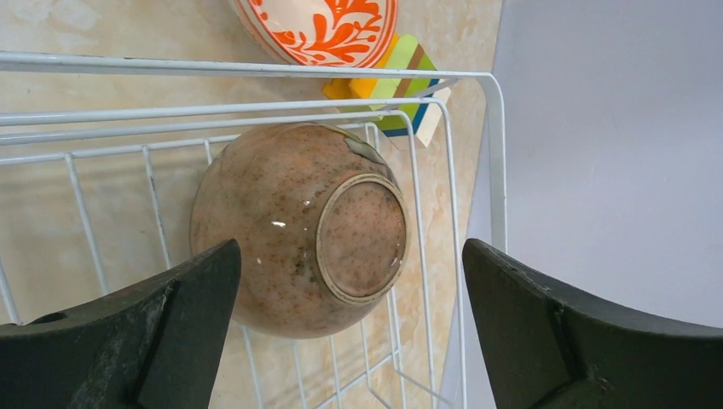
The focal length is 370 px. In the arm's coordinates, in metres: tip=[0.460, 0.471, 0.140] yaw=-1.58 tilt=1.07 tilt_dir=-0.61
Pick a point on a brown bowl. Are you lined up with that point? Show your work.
Brown bowl: at (299, 231)
Going straight down, the gripper lands at: (332, 253)
Gap right in the picture ≈ -0.011 m
Gap up in the picture ≈ 0.010 m
Picture right, in the arm's axes = (cos(yaw), sin(yaw)) = (cos(-1.58), sin(-1.58)) = (-0.009, -1.000)
Picture up, in the arm's axes = (-sin(yaw), cos(yaw)) = (1.000, -0.009)
Move = gap right × picture right + gap up × picture up = -0.011 × (-0.009, -1.000) + 0.010 × (1.000, -0.009) = (0.010, 0.011) m
Goal = tip + move = (0.460, 0.471) + (0.010, 0.011) = (0.470, 0.482) m
Distance to move = √(0.010² + 0.011²) = 0.015 m
Lined up (within 0.02 m)? 0.015 < 0.02, so yes
